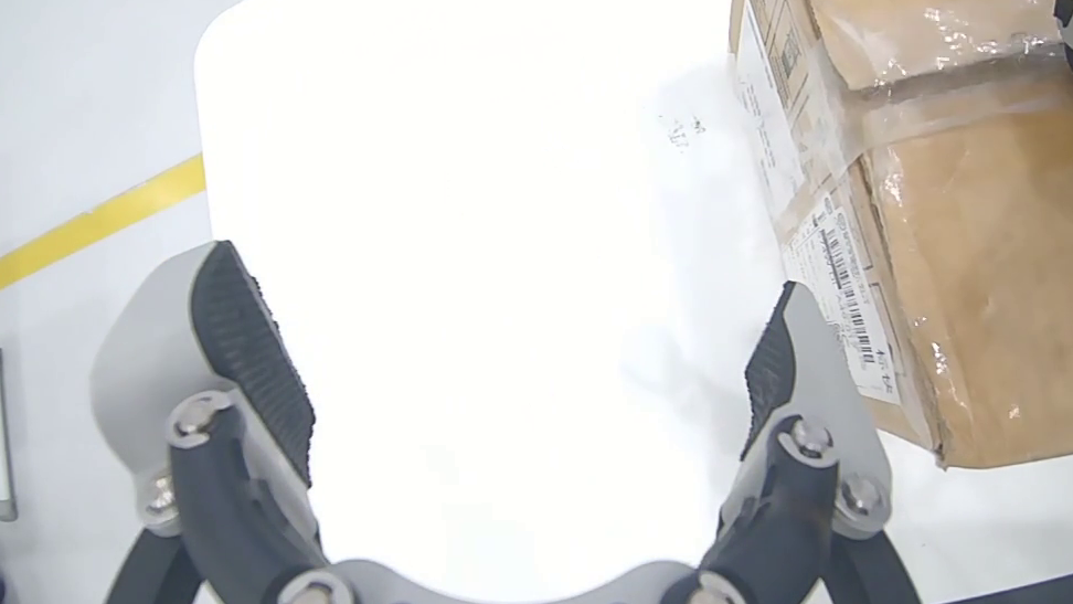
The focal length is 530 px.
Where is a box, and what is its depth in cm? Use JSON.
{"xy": [1022, 261], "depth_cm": 15.4}
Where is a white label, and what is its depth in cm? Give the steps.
Position in the image: (821, 253)
Opposite edges: (807, 220), (873, 397)
Size in the image = √((873 - 807)² + (397 - 220)²) = 189 px
Real size ≈ 8.1 cm
Depth = focal length × real size / size in the image = 530 × 8.1 / 189 = 22.7 cm
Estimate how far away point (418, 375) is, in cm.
39.3
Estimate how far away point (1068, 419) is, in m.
0.148
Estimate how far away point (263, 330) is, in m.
0.101
